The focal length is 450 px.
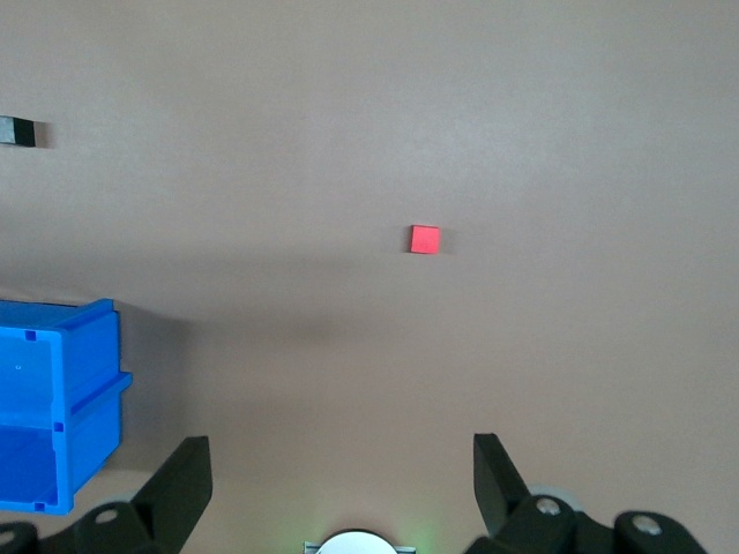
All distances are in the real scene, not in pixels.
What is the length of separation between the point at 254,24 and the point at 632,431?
0.803m

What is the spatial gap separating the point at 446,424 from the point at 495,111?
18.19 inches

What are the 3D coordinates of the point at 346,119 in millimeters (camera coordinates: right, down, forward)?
(-35, -219, 613)

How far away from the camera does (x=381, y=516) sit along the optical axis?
721mm

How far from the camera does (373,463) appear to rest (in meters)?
0.705

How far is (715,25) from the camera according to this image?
573 mm

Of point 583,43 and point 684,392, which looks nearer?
point 583,43

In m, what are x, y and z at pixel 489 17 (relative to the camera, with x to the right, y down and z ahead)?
(0.153, -0.343, 0.582)

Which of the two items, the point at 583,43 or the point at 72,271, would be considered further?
the point at 72,271

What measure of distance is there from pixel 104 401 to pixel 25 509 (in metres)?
0.150

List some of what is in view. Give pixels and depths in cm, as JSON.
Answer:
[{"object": "black cube", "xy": [20, 132], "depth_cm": 61.4}, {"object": "red cube", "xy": [426, 239], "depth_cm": 61.3}]

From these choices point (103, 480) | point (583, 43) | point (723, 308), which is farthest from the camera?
point (103, 480)

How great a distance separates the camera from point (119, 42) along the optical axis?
0.608m

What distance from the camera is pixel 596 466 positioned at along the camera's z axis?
2.262 feet

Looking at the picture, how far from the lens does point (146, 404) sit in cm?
70.3

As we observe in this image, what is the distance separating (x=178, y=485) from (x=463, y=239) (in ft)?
1.823

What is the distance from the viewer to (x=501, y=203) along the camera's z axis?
0.625 metres

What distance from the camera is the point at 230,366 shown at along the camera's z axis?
2.249 feet
